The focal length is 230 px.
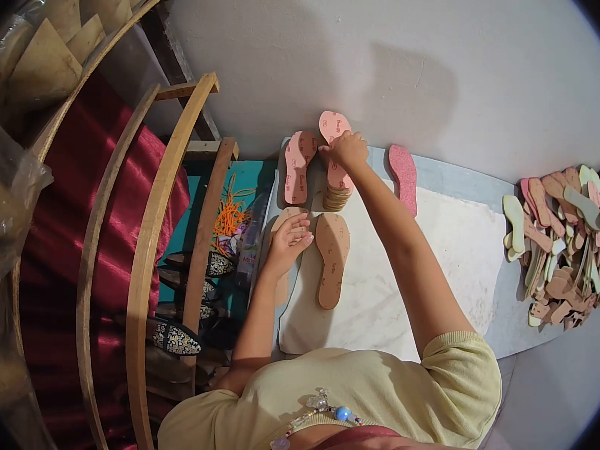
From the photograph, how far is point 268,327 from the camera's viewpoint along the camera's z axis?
0.40 meters

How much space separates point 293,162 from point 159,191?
0.39 m

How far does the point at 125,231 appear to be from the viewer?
514 millimetres

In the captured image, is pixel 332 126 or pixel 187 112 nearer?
pixel 187 112

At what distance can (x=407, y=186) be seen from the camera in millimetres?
617

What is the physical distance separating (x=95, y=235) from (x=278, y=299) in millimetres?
429

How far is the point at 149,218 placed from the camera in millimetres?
304

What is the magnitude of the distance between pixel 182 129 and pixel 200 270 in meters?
0.33

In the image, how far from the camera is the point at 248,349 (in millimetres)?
364

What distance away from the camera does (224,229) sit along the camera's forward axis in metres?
0.74

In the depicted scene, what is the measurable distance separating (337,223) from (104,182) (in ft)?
1.80

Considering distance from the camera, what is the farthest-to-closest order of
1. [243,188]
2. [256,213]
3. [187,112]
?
[243,188], [256,213], [187,112]

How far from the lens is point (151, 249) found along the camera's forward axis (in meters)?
0.29

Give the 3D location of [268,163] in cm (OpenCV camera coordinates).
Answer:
(-11.3, -22.0, 80.8)

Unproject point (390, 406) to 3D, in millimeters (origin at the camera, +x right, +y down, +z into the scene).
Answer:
(85, 171, 155)

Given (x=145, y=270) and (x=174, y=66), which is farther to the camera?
(x=174, y=66)

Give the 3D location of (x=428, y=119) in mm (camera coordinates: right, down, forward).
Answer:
(366, -296, 530)

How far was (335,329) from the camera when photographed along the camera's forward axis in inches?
20.72

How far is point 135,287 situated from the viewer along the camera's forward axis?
0.27m

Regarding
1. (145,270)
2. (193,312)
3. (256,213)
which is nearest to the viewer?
(145,270)

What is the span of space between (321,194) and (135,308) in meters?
0.52

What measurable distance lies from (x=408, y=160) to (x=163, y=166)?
2.179 feet
